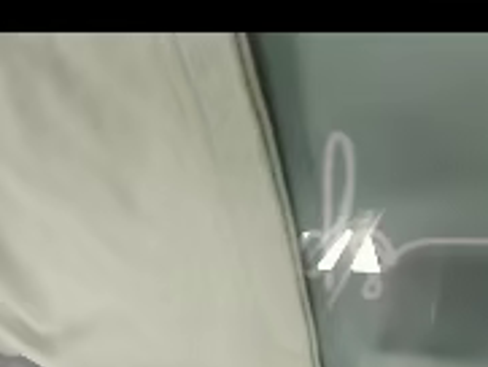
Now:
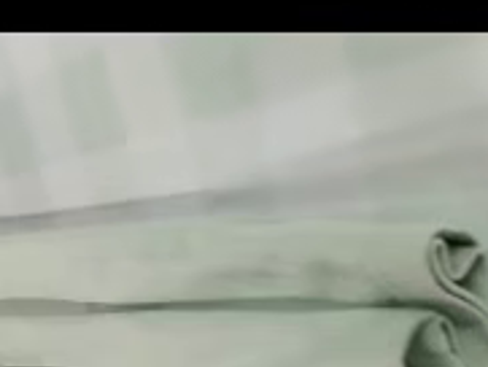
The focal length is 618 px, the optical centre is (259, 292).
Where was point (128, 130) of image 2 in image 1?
out of view
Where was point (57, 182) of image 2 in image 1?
out of view
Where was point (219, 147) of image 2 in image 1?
out of view
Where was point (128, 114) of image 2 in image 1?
out of view
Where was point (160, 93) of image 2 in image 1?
out of view
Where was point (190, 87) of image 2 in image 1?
out of view
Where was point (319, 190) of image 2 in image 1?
out of view
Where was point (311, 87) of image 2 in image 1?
out of view
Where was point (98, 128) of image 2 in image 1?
out of view
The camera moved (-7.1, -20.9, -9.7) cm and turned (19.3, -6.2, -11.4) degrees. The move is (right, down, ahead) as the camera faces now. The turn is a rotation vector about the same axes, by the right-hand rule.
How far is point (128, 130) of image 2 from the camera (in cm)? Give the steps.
Same point in image 1: out of view, so can't triangulate
Depth by eye ≈ 27.4 cm
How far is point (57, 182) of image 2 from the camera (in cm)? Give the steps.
Same point in image 1: out of view, so can't triangulate
Depth by eye ≈ 32.8 cm
